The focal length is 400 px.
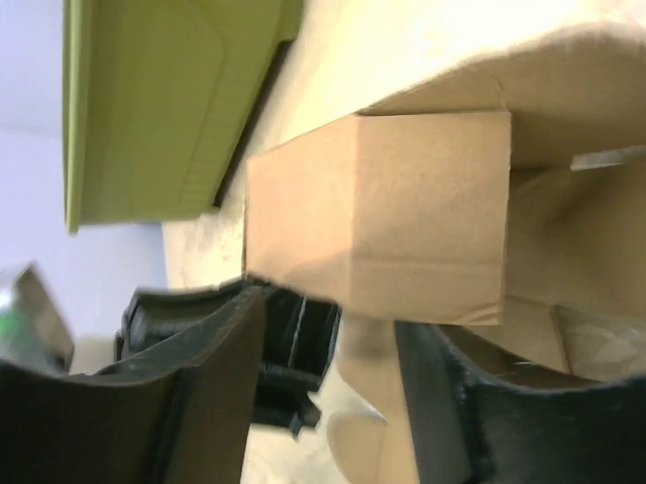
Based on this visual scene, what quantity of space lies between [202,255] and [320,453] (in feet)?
1.133

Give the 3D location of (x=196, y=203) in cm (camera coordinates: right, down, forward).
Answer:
(-16.1, -5.4, 47.5)

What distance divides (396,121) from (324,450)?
0.297 m

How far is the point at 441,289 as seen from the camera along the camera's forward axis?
10.5 cm

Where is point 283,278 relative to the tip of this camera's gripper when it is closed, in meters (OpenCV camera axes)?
(-0.018, -0.006, 0.011)

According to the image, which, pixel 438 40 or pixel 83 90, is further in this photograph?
pixel 83 90

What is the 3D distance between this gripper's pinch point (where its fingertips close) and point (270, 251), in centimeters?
3.8

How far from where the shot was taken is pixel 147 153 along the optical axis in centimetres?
37.9

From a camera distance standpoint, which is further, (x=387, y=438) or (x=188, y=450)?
(x=387, y=438)

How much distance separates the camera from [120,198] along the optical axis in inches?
16.21

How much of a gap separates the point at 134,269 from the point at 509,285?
73.6cm

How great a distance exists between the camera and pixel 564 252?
166mm

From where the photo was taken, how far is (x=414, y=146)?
0.106m

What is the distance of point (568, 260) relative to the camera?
0.166m

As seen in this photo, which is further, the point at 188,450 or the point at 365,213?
the point at 365,213

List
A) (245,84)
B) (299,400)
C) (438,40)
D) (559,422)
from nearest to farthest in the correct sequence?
(559,422), (299,400), (438,40), (245,84)

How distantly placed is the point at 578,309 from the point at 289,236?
0.124 meters

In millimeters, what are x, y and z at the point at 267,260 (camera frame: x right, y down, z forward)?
(-28, 5, 175)

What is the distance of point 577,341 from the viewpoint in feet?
0.546

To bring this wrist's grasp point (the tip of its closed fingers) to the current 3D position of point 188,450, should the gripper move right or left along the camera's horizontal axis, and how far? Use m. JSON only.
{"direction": "left", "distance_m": 0.025}

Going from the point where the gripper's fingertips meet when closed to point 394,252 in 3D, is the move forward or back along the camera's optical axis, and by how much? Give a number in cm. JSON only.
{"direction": "back", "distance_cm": 4.2}

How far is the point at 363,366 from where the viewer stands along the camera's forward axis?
0.279 m

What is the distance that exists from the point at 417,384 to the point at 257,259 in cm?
10.2

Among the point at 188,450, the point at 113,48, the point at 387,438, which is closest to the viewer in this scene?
the point at 188,450

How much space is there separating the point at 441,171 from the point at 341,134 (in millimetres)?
31

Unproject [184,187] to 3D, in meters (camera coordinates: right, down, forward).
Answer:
(-0.163, -0.068, 0.440)

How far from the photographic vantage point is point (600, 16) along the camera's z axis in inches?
6.22
